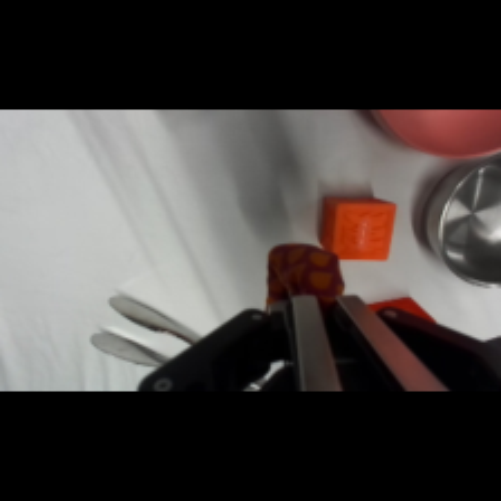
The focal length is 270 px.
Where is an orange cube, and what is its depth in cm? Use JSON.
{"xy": [363, 229], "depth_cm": 26.0}
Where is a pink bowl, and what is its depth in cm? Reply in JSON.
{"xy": [441, 133], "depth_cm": 26.0}
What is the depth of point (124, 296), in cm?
33.6
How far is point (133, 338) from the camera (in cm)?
35.3
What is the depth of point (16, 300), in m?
0.340
